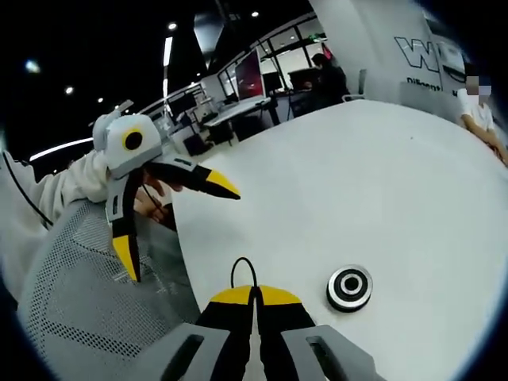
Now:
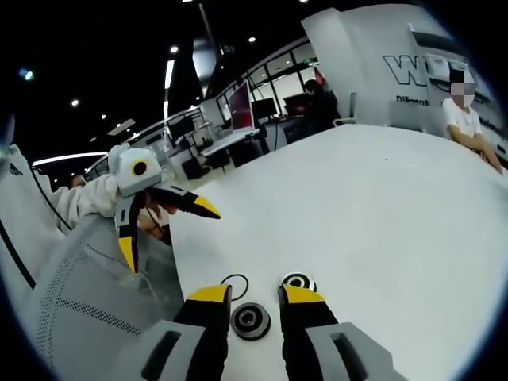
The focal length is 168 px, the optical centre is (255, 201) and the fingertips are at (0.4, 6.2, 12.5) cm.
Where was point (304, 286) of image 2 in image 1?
[362, 286]
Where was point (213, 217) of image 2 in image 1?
[232, 197]
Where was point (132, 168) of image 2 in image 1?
[123, 141]
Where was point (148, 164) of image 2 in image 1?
[144, 134]
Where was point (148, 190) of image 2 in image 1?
[146, 166]
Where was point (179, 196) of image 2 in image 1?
[187, 171]
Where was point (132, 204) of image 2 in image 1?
[126, 188]
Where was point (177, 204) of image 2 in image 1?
[184, 181]
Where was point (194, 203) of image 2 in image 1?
[207, 180]
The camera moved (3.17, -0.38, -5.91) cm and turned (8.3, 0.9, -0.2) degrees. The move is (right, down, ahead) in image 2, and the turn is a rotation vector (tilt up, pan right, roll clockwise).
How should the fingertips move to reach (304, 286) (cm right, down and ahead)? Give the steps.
In image 1: (362, 286)
Lens distortion: too large to triangulate
Depth by eye ~ 15.6 cm
Right of the camera ~ 5.1 cm
Down from the camera ~ 8.9 cm
Offset = (right, down, depth) - fingertips = (5.1, 8.9, 15.6) - (0.4, 6.2, 12.5) = (4.7, 2.7, 3.1) cm
Between the fingers? no
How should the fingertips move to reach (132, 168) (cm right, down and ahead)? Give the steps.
In image 1: (123, 141)
Lens distortion: too large to triangulate
Depth by eye ~ 19.9 cm
Right of the camera ~ -18.6 cm
Down from the camera ~ -5.0 cm
Offset = (right, down, depth) - fingertips = (-18.6, -5.0, 19.9) - (0.4, 6.2, 12.5) = (-19.0, -11.2, 7.4) cm
Between the fingers? no
